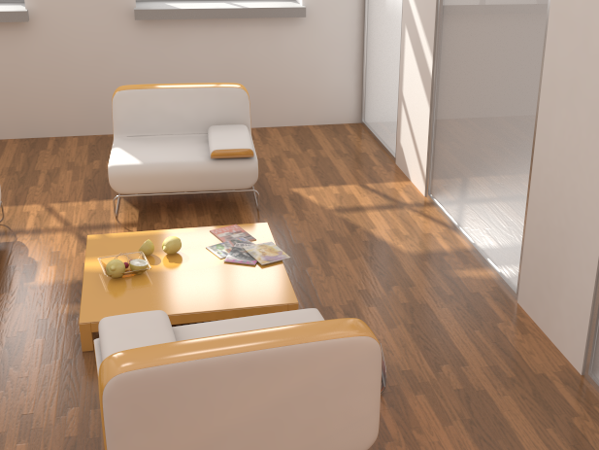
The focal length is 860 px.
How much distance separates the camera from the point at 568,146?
3738 mm

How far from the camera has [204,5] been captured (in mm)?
6904

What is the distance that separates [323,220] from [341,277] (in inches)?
32.1

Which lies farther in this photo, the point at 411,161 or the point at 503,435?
the point at 411,161

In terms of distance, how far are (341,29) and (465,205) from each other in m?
2.57

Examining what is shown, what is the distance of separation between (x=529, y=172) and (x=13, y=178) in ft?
12.1

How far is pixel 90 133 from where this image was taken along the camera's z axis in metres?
7.06

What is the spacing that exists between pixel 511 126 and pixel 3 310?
8.90 feet

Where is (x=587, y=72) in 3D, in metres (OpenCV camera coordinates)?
(1.20, -0.64, 3.52)

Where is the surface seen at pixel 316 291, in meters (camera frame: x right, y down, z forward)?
(0.09, 0.35, 4.54)

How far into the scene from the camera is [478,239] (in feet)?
16.2

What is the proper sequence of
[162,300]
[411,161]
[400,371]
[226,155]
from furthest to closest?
1. [411,161]
2. [226,155]
3. [162,300]
4. [400,371]

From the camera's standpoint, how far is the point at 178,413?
8.99ft

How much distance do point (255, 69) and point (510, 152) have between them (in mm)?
3184

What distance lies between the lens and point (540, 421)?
3.46m

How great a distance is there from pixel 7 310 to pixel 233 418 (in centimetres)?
199

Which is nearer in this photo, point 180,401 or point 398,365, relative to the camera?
point 180,401

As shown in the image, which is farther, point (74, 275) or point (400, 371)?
point (74, 275)

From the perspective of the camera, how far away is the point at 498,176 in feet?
15.0

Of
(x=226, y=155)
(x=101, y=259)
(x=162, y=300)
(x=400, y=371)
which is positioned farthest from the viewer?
(x=226, y=155)

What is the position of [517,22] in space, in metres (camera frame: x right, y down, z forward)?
(1.08, -1.00, 4.20)

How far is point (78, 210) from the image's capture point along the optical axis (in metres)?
5.58

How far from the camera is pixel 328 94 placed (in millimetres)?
7292
